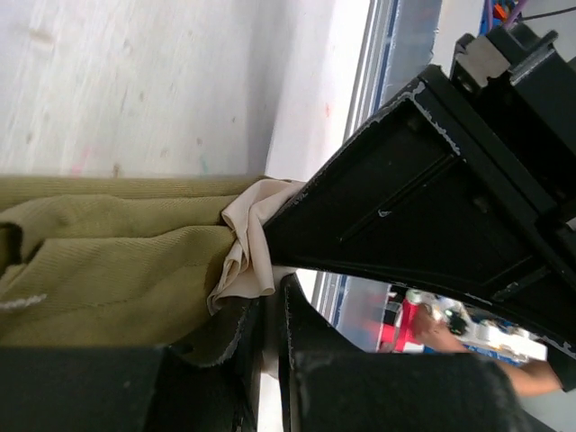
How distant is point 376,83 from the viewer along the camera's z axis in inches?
12.48

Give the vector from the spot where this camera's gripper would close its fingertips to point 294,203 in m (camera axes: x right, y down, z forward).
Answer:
(0.008, -0.029, -0.035)

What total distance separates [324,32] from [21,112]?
16.7 centimetres

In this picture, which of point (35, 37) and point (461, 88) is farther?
point (461, 88)

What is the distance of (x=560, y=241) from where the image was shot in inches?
3.15

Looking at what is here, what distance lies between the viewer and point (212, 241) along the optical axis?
112mm

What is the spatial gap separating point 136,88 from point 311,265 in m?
0.075

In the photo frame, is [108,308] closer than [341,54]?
Yes

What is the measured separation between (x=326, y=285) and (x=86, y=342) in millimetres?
207

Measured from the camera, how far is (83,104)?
0.234 feet

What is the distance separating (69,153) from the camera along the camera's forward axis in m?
0.070

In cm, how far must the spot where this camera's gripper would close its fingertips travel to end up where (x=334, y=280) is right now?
15.3

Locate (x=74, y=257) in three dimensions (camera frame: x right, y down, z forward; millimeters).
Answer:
(-45, 8, 71)

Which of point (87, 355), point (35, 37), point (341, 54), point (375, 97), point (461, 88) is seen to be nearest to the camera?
point (87, 355)

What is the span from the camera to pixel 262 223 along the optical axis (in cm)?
12.5

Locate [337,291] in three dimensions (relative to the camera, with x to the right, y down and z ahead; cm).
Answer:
(3.9, 6.4, 30.9)

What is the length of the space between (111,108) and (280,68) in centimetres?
9.0

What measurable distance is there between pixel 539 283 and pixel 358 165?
5.6cm

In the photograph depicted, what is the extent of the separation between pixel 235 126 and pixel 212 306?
6.3 centimetres

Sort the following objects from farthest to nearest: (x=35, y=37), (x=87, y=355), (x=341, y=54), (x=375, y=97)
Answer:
(x=375, y=97) > (x=341, y=54) > (x=35, y=37) > (x=87, y=355)

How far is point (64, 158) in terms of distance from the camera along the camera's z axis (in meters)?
0.070

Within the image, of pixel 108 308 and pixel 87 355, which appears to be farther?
pixel 108 308

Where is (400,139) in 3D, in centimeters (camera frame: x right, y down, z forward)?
(2.8, -2.1, 9.2)

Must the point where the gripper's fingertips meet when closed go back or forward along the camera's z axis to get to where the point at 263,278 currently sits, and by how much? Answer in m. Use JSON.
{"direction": "back", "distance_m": 0.030}

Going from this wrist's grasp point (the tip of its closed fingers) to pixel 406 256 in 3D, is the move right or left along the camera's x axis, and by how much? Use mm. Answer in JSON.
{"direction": "right", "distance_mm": 42}

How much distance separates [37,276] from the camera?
0.216ft

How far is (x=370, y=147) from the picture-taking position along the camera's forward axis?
9.6cm
